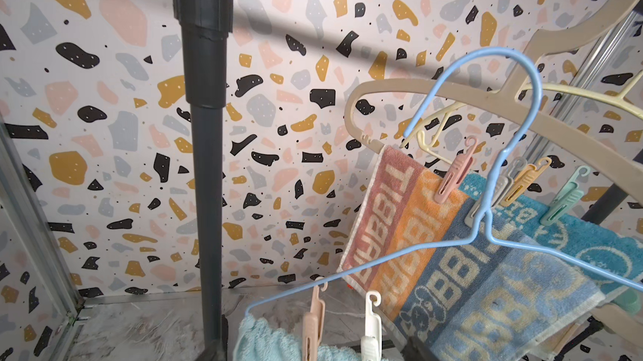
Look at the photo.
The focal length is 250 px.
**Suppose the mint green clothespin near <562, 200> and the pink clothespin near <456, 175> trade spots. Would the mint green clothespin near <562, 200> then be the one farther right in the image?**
No.

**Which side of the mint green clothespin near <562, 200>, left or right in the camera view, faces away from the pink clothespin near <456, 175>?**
Right.

